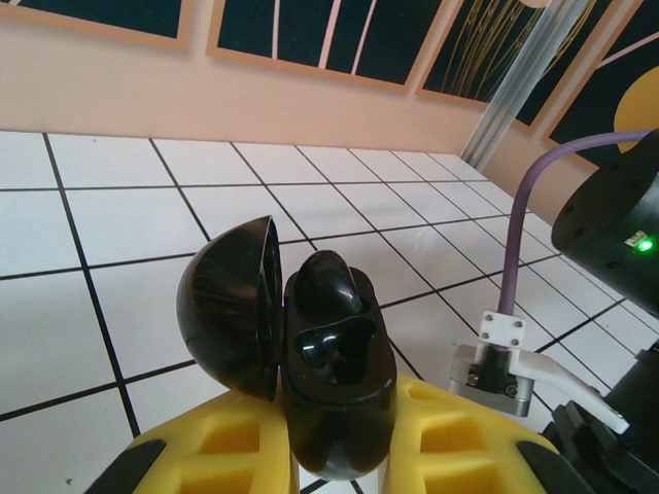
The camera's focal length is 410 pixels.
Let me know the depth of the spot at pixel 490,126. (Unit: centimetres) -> 81 cm
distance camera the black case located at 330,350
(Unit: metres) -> 0.08 m
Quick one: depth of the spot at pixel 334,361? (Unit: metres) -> 0.08 m
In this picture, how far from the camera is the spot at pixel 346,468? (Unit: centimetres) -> 7 cm
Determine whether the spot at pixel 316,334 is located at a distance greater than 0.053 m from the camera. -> yes
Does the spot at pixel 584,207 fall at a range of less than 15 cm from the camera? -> no
